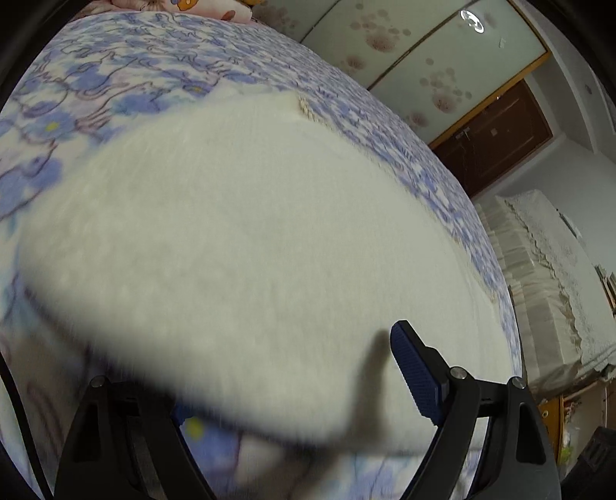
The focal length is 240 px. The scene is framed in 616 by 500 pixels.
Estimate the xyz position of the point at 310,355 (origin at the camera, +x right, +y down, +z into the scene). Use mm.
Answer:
(2, 40, 95)

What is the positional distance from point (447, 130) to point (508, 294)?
5.208ft

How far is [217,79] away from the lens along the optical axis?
20.8 centimetres

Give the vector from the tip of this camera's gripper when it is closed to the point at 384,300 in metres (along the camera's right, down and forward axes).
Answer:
(0.048, -0.011, 0.008)

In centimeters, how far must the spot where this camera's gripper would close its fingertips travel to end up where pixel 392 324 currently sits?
5.1

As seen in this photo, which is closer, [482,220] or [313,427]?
[313,427]

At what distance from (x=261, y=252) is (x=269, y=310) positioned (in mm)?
27

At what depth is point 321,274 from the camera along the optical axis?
121 millimetres

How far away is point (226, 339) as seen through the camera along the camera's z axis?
80 millimetres

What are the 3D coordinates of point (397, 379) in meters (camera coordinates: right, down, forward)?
(0.051, 0.066, 0.113)

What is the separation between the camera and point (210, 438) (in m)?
0.066

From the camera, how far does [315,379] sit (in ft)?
0.296

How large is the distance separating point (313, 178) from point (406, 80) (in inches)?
77.21

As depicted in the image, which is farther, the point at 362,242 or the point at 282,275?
the point at 362,242

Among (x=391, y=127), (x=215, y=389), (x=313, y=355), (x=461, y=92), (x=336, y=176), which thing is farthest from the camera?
(x=461, y=92)

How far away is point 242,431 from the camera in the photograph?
0.072m

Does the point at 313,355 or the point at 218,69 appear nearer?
the point at 313,355

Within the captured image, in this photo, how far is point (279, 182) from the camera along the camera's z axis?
0.454ft

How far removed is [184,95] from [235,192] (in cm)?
15.5

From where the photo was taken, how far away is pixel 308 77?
454mm

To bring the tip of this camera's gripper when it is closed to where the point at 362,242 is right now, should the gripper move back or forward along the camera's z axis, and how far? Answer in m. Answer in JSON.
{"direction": "forward", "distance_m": 0.024}

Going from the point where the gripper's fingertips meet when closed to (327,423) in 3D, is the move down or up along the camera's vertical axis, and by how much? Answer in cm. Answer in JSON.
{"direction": "down", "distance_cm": 3.3}

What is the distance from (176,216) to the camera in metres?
0.090

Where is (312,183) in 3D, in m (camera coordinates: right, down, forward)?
(0.004, -0.054, 0.158)

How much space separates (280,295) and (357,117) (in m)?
0.486

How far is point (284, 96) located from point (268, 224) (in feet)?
0.617

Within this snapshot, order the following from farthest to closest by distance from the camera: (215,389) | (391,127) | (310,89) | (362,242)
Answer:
(391,127), (310,89), (362,242), (215,389)
